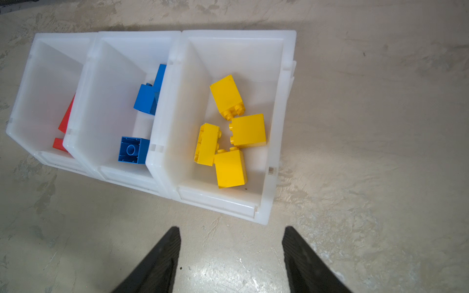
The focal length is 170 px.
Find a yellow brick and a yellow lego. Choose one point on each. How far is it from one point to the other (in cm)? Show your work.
Yellow brick: pixel (207, 147), depth ≈ 20.7 cm
Yellow lego: pixel (225, 93), depth ≈ 21.0 cm
Gap across the image ≈ 6.8 cm
Depth gap = 21.0 − 20.7 = 0.3 cm
Straight-line distance = √(gap across the image² + depth gap²) = √(6.8² + 0.3²) = 6.8 cm
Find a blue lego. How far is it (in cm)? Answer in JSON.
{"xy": [134, 145], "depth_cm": 22.3}
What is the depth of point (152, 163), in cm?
17.1
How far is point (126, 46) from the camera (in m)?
0.21
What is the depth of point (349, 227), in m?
0.19
